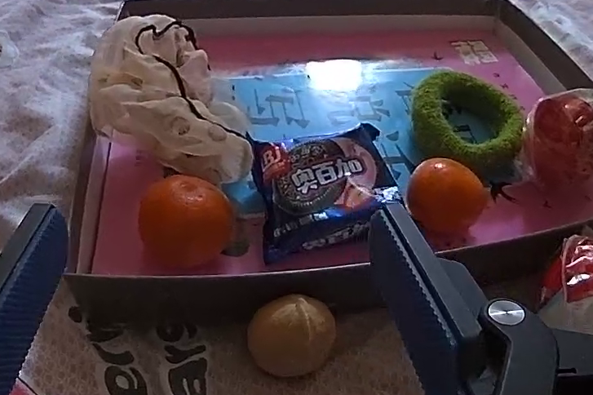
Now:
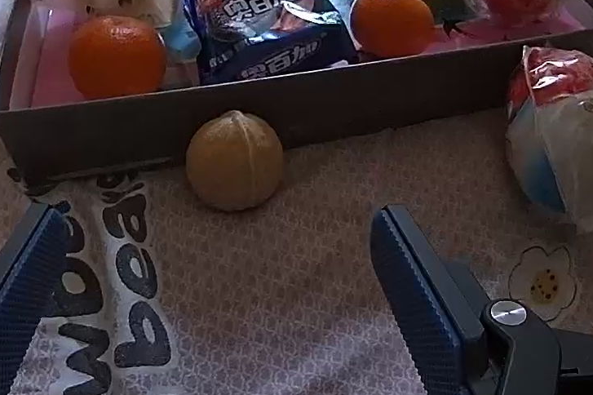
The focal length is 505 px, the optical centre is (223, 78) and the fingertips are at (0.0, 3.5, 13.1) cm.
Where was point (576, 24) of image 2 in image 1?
out of view
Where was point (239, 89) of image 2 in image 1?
[303, 275]
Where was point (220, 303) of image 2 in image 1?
out of view
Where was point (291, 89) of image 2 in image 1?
[350, 276]
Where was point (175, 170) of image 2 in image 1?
[234, 329]
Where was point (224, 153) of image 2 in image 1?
[286, 336]
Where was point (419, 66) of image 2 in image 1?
[467, 255]
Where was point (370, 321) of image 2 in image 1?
out of view
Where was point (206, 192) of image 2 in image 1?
[264, 361]
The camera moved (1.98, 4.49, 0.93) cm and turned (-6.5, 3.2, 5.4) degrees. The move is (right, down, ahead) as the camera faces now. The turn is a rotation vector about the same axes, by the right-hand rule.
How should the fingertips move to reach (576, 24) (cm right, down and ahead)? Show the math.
Match in image 1: out of view, so can't triangulate
Depth ≈ 23.1 cm
Right of the camera ≈ 19.7 cm
Down from the camera ≈ -3.0 cm
Offset = (right, down, depth) - fingertips = (19.7, -3.0, 23.1) - (0.0, 3.5, 13.1) = (19.7, -6.5, 10.0) cm
Is that point where the fingertips would close? no
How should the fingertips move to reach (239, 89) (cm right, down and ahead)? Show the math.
Match in image 1: (303, 275)
Lens distortion: too large to triangulate
Depth ≈ 16.9 cm
Right of the camera = (x - centre x) · depth / focal length = (239 - 223) · 16.9 / 505 = 0.5 cm
Down from the camera = (y - centre y) · depth / focal length = (89 - 78) · 16.9 / 505 = 0.4 cm
Offset = (right, down, depth) - fingertips = (0.5, 0.4, 16.9) - (0.0, 3.5, 13.1) = (0.5, -3.1, 3.8) cm
Is that point where the fingertips would close? no
